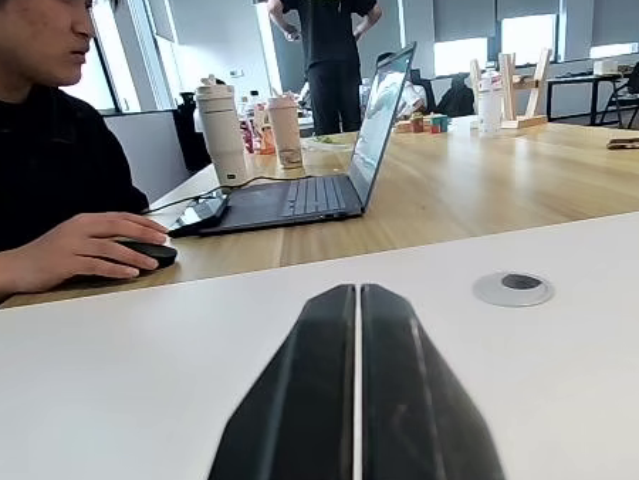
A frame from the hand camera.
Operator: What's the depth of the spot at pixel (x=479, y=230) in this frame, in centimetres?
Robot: 43.7 cm.
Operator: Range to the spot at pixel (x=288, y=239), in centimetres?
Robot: 50.4 cm.
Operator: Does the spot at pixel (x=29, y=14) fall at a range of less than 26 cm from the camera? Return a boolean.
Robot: False
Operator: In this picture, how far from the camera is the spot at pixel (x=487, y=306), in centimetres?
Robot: 28.4 cm.
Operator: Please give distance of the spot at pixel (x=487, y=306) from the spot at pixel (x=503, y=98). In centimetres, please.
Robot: 94.3 cm.
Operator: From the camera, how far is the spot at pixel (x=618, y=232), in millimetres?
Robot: 365 mm.
